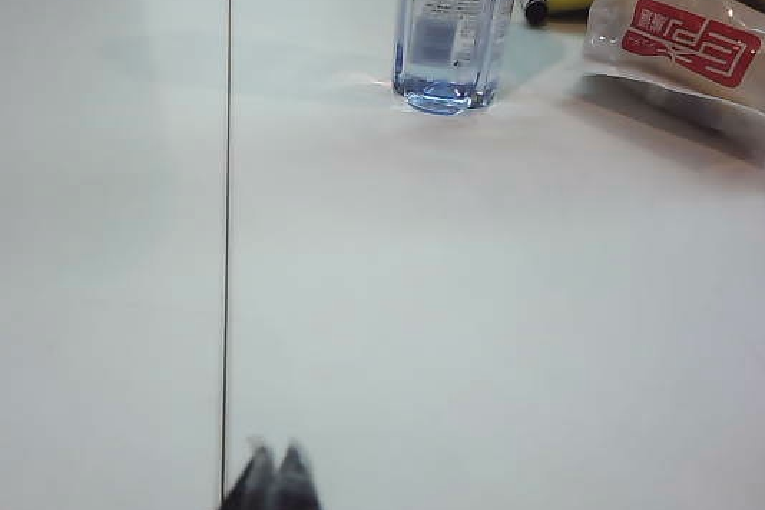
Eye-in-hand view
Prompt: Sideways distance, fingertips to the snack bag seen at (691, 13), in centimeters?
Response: Probably 17.5 cm right.

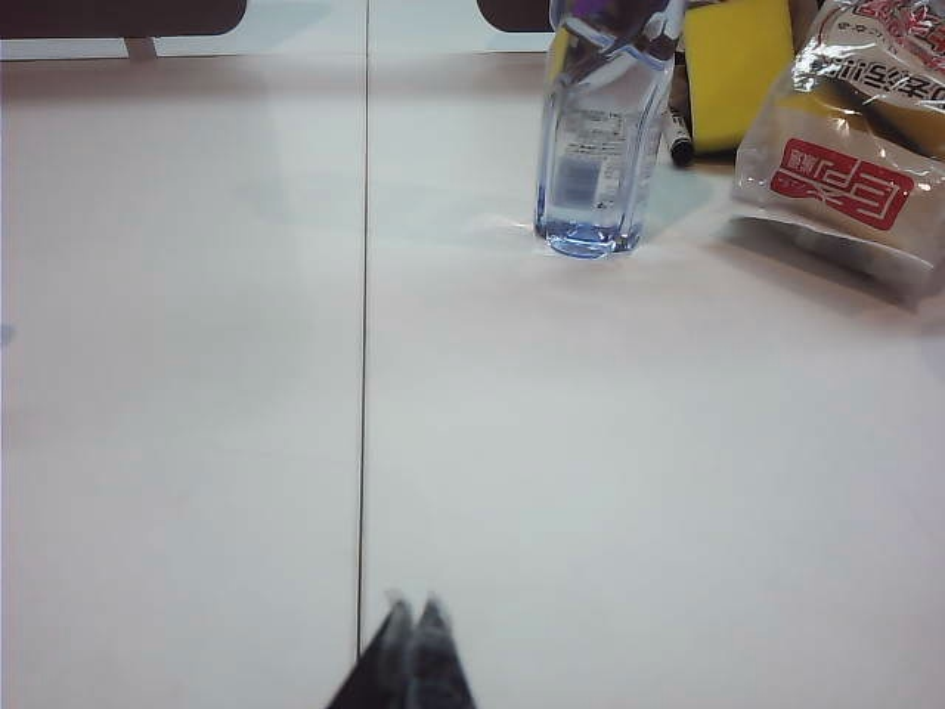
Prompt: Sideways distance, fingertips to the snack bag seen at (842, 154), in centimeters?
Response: Probably 17.5 cm right.

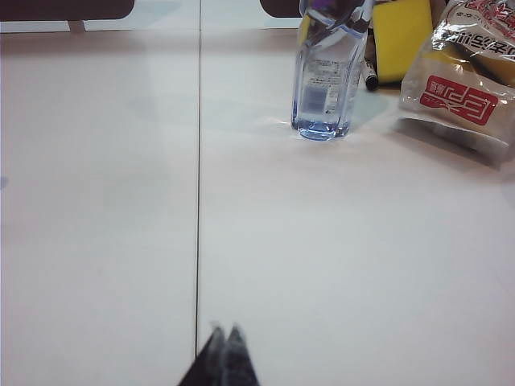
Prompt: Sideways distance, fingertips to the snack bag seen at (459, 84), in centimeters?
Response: Probably 17.5 cm right.

